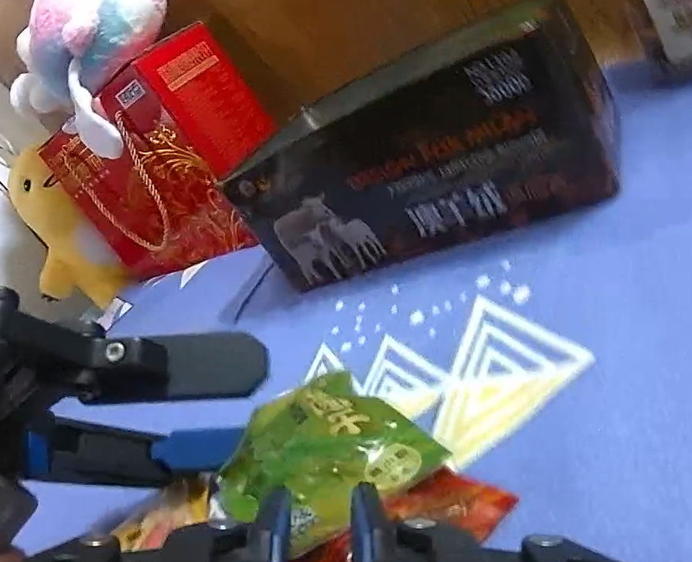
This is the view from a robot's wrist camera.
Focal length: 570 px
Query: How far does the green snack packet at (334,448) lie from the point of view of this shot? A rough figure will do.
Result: Roughly 16 cm from the viewpoint.
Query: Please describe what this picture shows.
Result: The picture shows black gripper parts near shiny green and red packets on a patterned blue surface, with a dark box bearing a picture of animals, a red package with a rope handle, and plush toys in the background.
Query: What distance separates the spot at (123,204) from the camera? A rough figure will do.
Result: I'd say 53 cm.
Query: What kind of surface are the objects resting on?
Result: The objects are resting on a surface covered in blue fabric with a white and yellow geometric pattern.
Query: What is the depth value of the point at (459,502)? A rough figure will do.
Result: Around 15 cm.
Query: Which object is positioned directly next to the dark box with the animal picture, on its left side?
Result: A red gift bag or box
